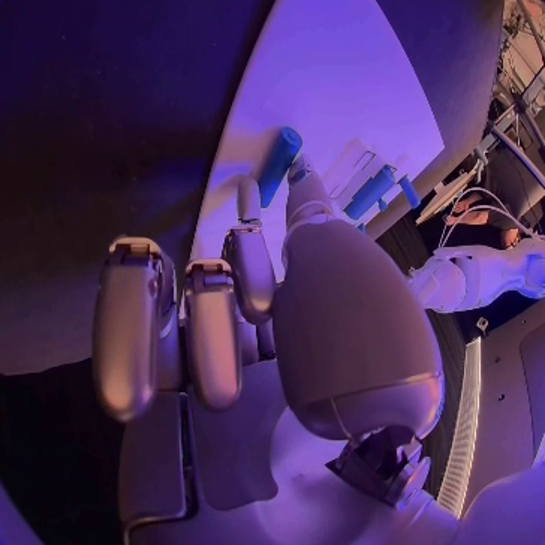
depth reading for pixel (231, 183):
0.12 metres
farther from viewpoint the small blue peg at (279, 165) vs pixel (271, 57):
The small blue peg at (279, 165)
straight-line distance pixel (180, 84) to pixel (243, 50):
0.03 metres
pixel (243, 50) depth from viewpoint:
0.06 metres
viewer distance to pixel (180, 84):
0.06 metres
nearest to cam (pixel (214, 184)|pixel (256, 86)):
Pixel (256, 86)
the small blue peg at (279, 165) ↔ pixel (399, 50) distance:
0.10 metres
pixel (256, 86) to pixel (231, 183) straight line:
0.06 metres
